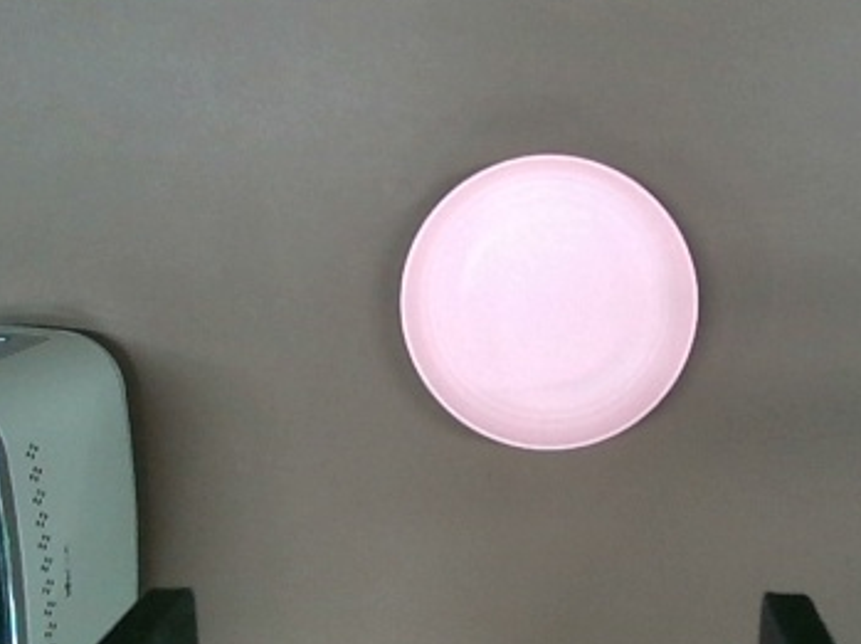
Q1. the pink plate seen at column 548, row 302 how wide
A1. around 7.9 in

Q2. From where this photo was taken, how far away is the pink plate seen at column 548, row 302?
A2. around 26.2 in

